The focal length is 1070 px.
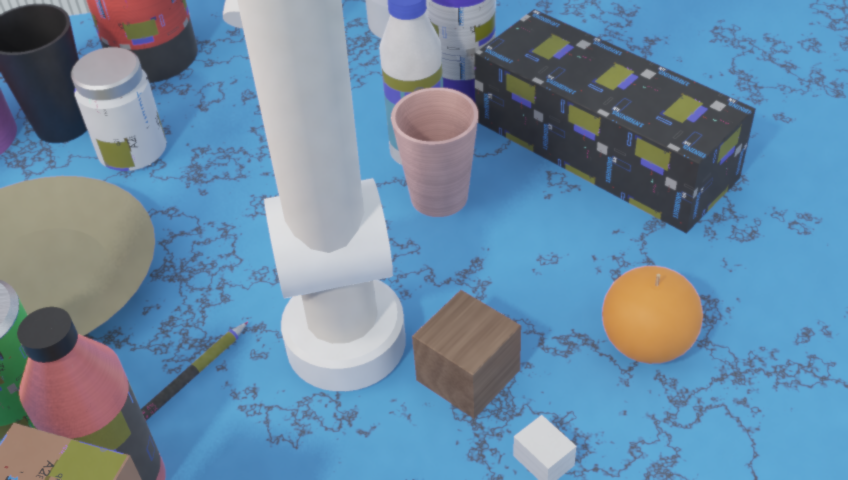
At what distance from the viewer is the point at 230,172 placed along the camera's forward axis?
92.4 centimetres

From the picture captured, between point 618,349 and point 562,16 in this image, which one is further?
point 562,16

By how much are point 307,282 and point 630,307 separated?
0.220 metres

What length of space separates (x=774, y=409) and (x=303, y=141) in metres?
0.380

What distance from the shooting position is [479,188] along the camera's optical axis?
35.20 inches

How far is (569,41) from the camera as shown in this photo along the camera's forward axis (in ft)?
2.952

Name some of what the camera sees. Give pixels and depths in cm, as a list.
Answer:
- pen (191, 371): 76.8 cm
- bottle (82, 391): 61.2 cm

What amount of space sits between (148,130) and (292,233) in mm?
297

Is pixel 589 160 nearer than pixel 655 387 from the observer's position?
No

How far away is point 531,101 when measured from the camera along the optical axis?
0.882 m

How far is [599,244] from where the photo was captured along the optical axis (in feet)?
2.768

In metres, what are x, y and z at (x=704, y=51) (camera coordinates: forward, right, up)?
(1.005, 0.264, 0.178)

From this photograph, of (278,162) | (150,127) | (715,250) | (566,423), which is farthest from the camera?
(150,127)

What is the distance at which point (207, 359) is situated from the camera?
776mm

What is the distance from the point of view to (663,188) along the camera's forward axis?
0.833 m

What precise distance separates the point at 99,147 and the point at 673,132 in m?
0.478

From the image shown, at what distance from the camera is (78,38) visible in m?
1.072

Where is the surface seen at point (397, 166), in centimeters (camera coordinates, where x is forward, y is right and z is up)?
(91.8, -2.3, 6.3)
